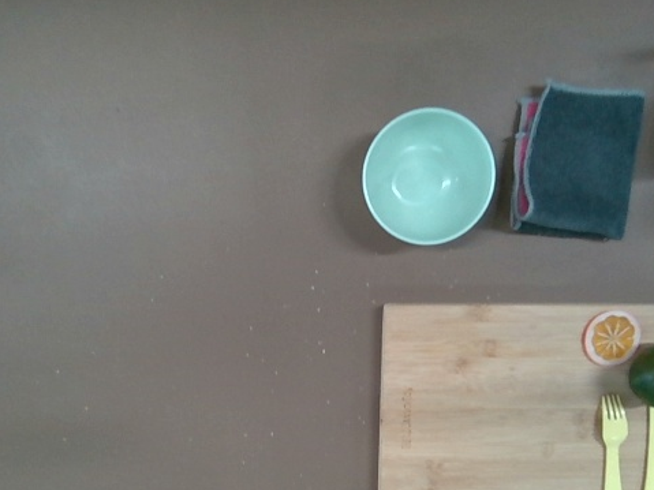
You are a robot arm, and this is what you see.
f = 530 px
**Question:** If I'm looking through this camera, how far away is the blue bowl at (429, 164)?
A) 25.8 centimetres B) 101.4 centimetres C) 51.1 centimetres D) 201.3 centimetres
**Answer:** C)

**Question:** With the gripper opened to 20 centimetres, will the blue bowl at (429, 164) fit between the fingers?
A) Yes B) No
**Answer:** A)

